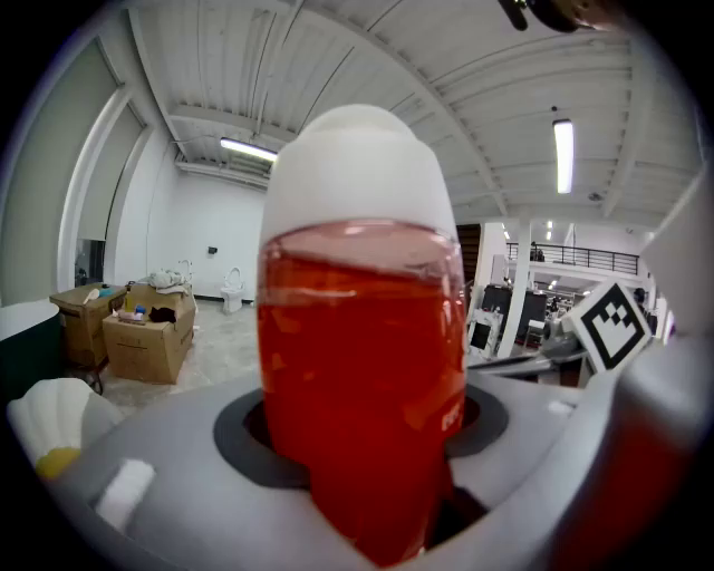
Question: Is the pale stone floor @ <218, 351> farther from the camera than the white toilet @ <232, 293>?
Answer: No.

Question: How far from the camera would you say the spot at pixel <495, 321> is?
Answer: 2.24 m.

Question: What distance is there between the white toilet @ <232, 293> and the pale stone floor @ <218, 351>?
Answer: 1.43 m.

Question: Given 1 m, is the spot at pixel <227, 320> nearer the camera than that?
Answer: No.

